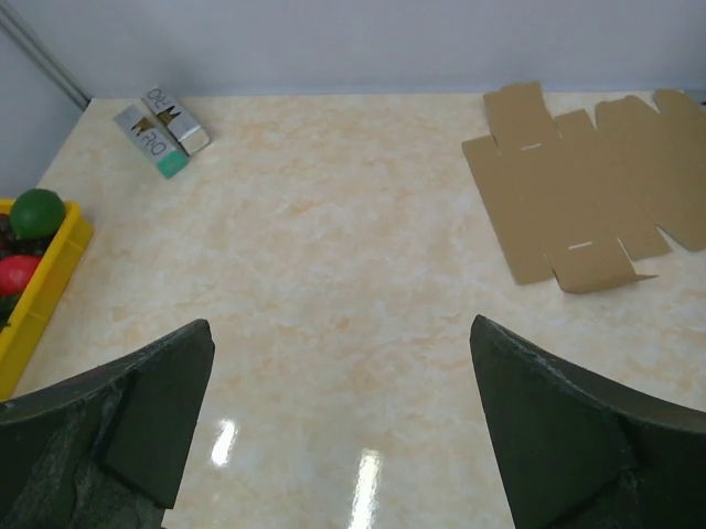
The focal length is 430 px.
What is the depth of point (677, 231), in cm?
53.3
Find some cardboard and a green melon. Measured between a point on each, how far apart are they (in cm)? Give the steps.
Cardboard: at (577, 193), depth ≈ 58.7 cm
Green melon: at (38, 212), depth ≈ 64.4 cm
Offset across the image ≈ 78.2 cm
Depth offset = 64.4 - 58.7 = 5.7 cm
Straight-line distance = √(offset across the image² + depth offset²) = √(78.2² + 5.7²) = 78.4 cm
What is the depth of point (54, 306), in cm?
67.5
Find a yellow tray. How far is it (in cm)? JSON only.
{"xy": [35, 308], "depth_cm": 64.1}
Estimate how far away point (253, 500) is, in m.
0.491
